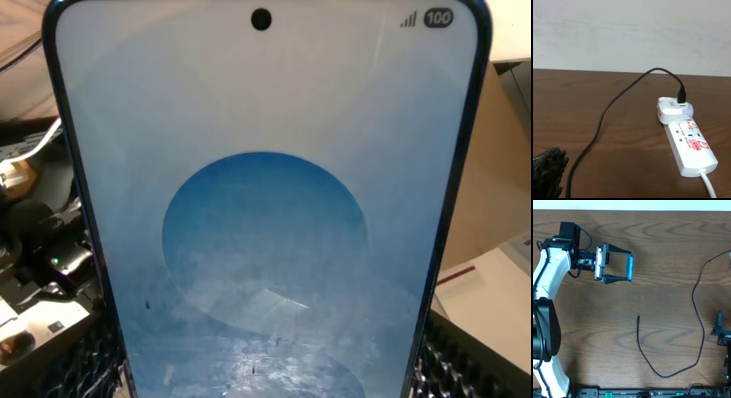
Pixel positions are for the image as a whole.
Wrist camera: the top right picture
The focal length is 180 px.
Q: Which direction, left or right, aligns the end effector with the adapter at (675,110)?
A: Right, that's it.
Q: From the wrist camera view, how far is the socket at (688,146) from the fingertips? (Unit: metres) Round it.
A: 0.22 metres, roughly.
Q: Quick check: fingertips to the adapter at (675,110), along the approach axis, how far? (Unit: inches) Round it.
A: 9 inches.
